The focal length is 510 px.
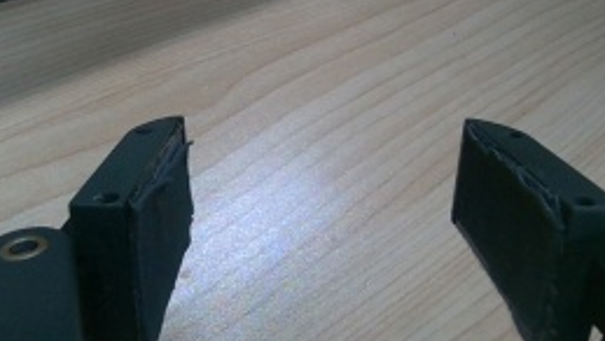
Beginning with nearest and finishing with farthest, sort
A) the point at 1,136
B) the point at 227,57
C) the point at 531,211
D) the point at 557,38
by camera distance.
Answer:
the point at 531,211, the point at 1,136, the point at 227,57, the point at 557,38

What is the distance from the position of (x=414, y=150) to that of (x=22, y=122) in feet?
0.444

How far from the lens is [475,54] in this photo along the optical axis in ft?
0.750

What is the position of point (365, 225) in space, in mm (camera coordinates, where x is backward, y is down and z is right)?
(-170, 18, 21)

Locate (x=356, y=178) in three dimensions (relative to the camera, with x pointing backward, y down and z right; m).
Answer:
(-0.178, 0.003, 0.019)

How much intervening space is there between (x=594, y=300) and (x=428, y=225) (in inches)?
3.80

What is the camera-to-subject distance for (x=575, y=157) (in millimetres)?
210

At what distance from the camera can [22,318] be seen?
0.060m

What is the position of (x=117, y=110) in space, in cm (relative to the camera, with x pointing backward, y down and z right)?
(-16.9, -2.0, -6.2)

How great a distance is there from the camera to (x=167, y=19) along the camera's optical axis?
0.640 ft

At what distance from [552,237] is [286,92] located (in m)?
0.127

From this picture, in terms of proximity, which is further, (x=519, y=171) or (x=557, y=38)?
(x=557, y=38)

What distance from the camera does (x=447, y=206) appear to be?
18.1 centimetres

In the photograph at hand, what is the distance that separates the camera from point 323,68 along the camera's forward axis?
20.2cm

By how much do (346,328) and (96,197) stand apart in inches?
3.75

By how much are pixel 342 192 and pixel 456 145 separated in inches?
2.15

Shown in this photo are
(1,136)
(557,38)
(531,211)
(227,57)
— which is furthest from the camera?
(557,38)

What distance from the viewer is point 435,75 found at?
0.215 metres

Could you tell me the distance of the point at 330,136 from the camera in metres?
0.185

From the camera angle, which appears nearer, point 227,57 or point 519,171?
point 519,171

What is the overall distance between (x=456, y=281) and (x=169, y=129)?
4.36 inches

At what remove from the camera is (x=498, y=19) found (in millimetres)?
246
